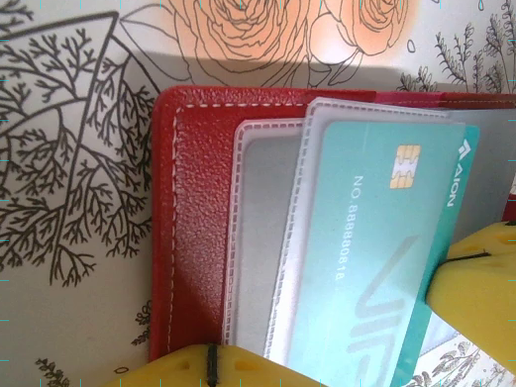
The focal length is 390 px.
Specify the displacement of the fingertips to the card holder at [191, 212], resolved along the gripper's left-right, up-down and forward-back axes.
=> Left: 0.4 cm, up: 4.1 cm and back: 0.2 cm
